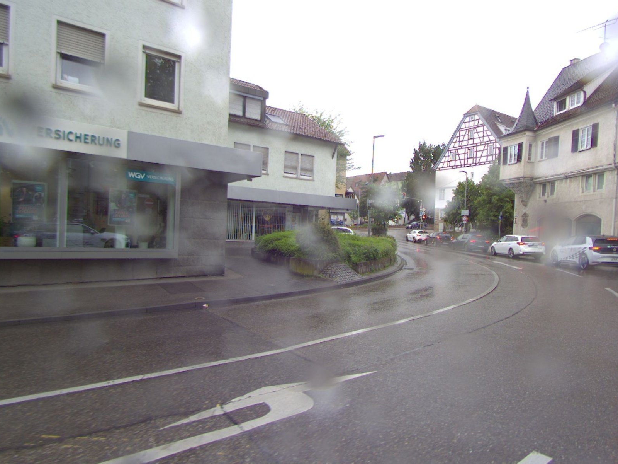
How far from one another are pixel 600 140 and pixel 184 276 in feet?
87.9

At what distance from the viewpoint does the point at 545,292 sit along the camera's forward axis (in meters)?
10.3

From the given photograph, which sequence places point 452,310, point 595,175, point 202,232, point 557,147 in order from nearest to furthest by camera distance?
point 452,310 < point 202,232 < point 595,175 < point 557,147

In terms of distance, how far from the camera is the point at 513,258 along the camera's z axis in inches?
970

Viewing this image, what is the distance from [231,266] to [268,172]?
10710mm

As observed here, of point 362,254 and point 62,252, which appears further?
point 362,254

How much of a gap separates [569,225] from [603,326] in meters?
24.4

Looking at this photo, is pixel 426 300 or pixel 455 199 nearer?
pixel 426 300

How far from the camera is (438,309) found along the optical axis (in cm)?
785

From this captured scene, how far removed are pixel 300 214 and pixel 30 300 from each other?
17.3 meters

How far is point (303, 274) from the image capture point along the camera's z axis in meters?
12.1

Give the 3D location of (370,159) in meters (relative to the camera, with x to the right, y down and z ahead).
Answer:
(4.52, -5.16, 28.31)

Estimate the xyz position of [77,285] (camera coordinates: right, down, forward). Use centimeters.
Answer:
(-543, 119, 868)

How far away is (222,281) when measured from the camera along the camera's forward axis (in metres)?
10.1

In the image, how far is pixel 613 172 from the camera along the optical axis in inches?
939

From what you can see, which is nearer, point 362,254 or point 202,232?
point 202,232

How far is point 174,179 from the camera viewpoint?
995cm

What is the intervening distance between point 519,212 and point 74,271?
32898 millimetres

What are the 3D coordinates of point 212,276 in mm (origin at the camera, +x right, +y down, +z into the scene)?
(-2743, 1212, 10656)

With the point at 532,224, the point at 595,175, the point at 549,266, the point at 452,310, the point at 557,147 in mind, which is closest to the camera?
the point at 452,310

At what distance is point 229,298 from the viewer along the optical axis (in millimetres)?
8565

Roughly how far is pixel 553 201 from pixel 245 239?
22.8 m

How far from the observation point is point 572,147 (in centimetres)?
2693
